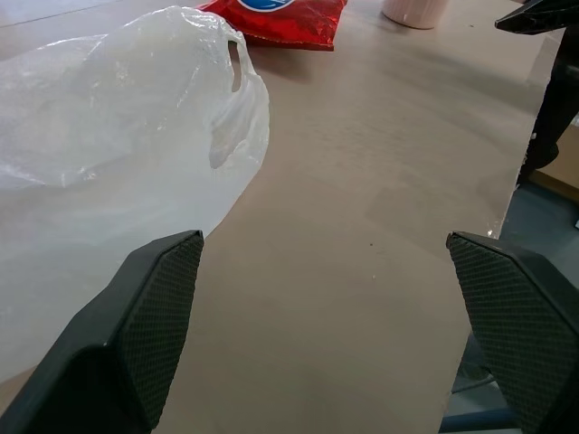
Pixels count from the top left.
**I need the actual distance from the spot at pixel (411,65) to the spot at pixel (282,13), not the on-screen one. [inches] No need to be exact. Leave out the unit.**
5

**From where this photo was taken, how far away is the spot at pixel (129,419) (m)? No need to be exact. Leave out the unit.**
0.06

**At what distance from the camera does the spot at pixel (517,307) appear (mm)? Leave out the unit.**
71

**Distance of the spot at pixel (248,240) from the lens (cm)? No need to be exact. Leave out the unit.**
16

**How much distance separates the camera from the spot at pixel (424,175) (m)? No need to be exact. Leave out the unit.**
0.23

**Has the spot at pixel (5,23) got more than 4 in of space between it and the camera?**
yes

